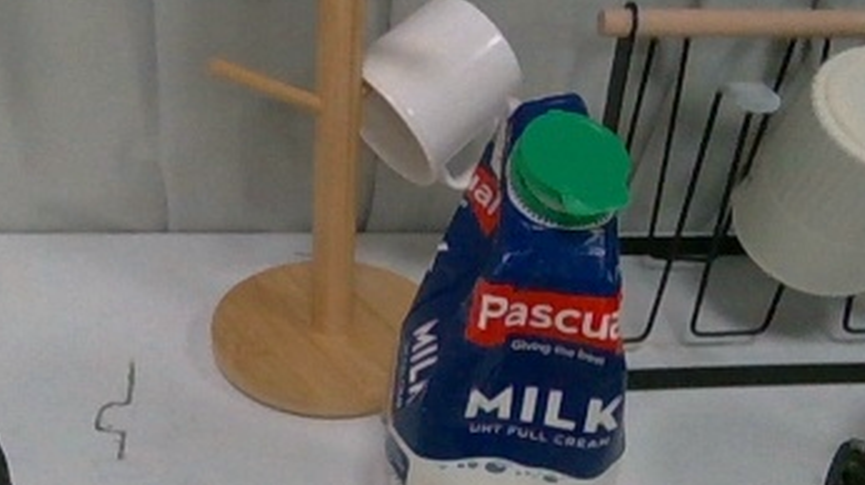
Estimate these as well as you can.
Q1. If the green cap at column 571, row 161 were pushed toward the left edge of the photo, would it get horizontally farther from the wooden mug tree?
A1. no

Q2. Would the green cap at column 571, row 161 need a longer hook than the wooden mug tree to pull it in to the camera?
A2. no

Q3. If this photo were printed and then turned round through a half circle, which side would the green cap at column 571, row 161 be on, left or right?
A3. left

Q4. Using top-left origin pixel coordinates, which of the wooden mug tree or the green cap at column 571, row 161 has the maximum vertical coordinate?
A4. the wooden mug tree

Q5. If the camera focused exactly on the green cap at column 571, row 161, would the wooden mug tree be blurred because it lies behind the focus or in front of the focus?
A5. behind the focus

